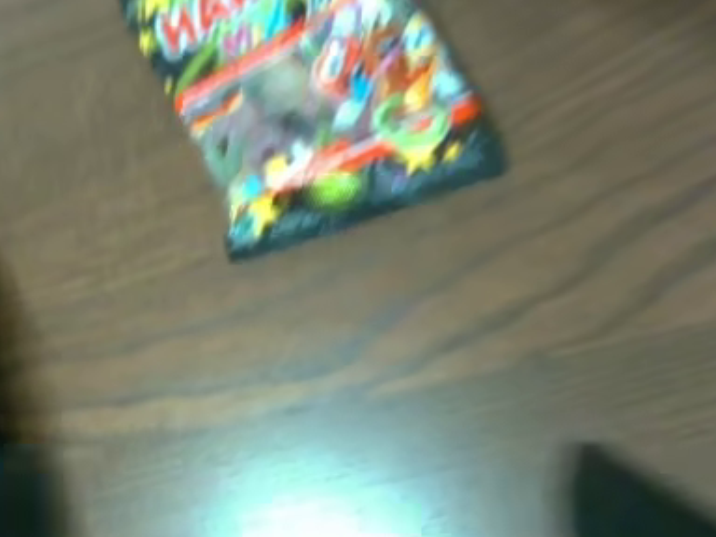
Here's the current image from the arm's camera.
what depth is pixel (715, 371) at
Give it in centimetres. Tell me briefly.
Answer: Depth: 23.6 centimetres.
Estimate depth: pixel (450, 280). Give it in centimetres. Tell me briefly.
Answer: The camera is 25.4 centimetres from pixel (450, 280).
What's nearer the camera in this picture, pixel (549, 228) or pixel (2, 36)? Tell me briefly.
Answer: Pixel (549, 228) sits closer.
